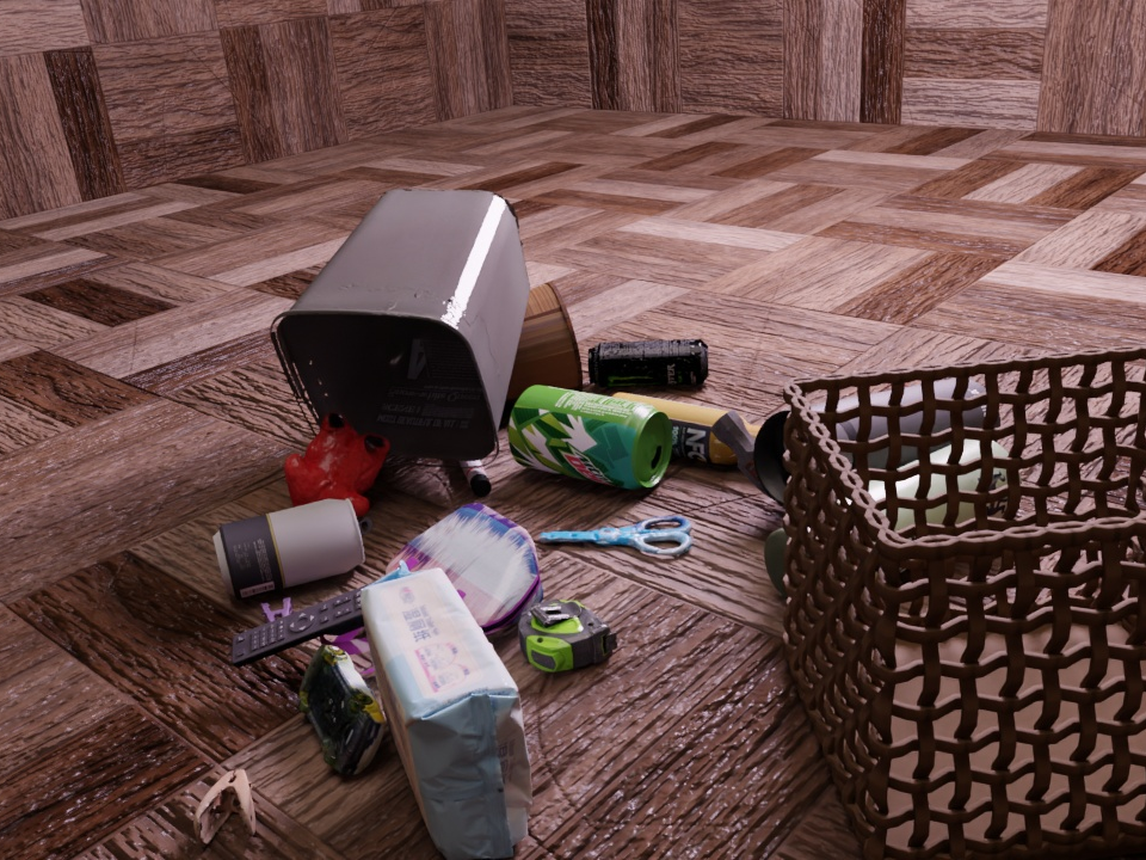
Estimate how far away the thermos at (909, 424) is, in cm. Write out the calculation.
Edge pixels: (754, 462), (984, 391)
Physical size across the view ≈ 21.0 cm
Size in pixels = √((984 - 754)² + (462 - 391)²) = 241 px
Focal length ≈ 1100 px
Depth = focal length × physical size / size in pixels = 1100 × 21.0 / 241 = 95.9 cm
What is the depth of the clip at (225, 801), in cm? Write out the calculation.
Edge pixels: (240, 768), (252, 835)
Physical size across the view ≈ 4.2 cm
Size in pixels = √((252 - 240)² + (835 - 768)²) = 68 px
Depth = focal length × physical size / size in pixels = 1100 × 4.2 / 68 = 67.9 cm
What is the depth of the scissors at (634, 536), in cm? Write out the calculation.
Edge pixels: (537, 540), (692, 525)
Physical size across the view ≈ 13.6 cm
Size in pixels = √((692 - 537)² + (540 - 525)²) = 156 px
Depth = focal length × physical size / size in pixels = 1100 × 13.6 / 156 = 95.9 cm
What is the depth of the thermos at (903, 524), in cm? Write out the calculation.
Edge pixels: (763, 556), (1006, 456)
Physical size across the view ≈ 21.0 cm
Size in pixels = √((1006 - 763)² + (556 - 456)²) = 263 px
Depth = focal length × physical size / size in pixels = 1100 × 21.0 / 263 = 87.8 cm
